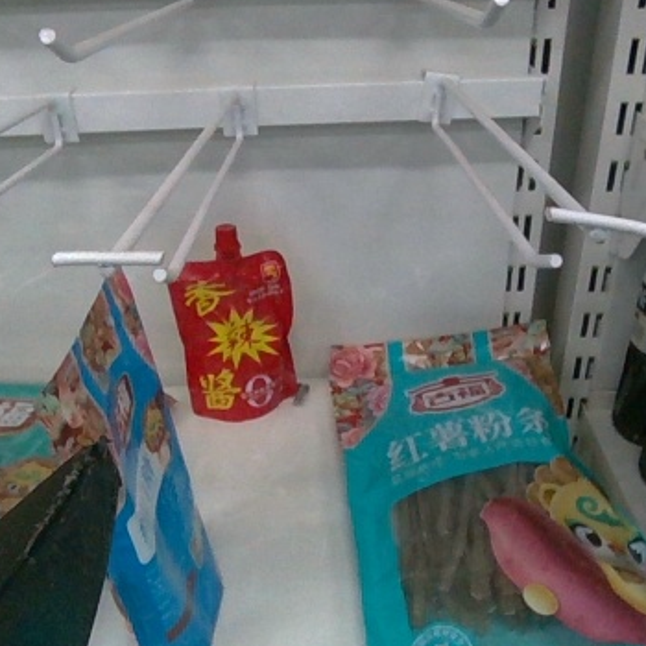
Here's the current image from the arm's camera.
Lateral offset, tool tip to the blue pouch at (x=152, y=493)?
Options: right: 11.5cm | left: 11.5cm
left: 11.5cm

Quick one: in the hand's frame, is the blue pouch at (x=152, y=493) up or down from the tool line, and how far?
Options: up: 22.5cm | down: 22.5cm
down: 22.5cm

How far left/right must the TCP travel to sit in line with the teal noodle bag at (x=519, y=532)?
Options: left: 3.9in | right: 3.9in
right: 3.9in

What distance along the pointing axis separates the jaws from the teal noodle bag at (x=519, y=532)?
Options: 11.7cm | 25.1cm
25.1cm

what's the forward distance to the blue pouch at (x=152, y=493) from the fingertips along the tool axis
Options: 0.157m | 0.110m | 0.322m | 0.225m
0.225m

